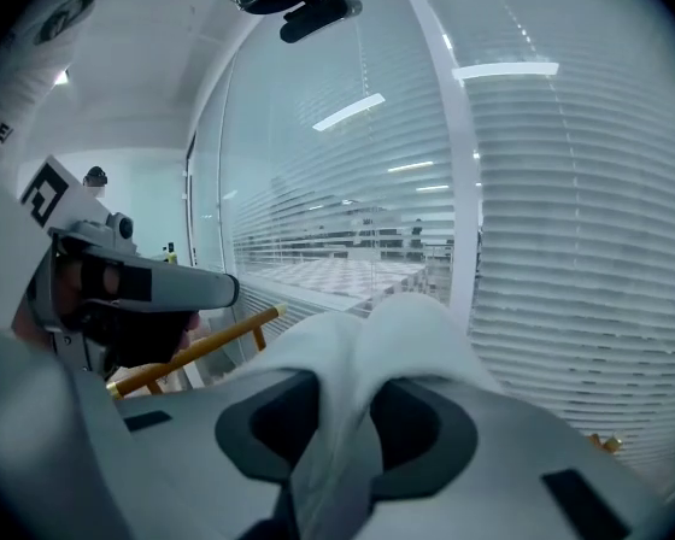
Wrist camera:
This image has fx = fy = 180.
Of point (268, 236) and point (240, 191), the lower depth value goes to point (268, 236).
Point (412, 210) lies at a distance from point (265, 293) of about 60 cm.
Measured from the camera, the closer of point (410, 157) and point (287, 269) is point (410, 157).
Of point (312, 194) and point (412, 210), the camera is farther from point (312, 194).
